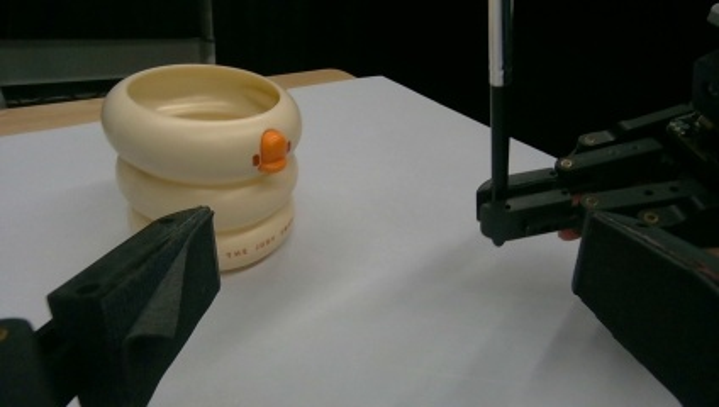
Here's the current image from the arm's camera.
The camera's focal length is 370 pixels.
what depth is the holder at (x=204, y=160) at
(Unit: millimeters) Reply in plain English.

I'd say 173 mm.

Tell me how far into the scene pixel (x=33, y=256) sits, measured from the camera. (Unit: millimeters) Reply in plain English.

About 213 mm.

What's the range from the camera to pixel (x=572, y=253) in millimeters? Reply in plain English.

308 mm, roughly.

